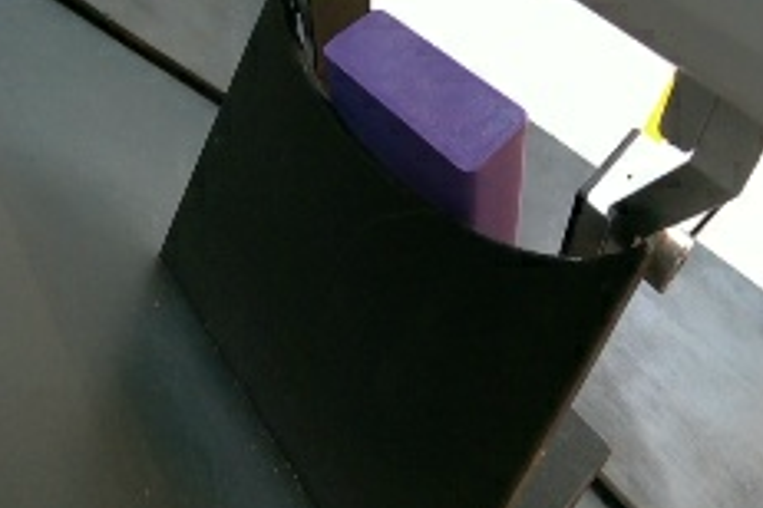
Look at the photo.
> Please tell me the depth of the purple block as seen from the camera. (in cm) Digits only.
11.2
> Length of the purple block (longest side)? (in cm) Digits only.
5.6
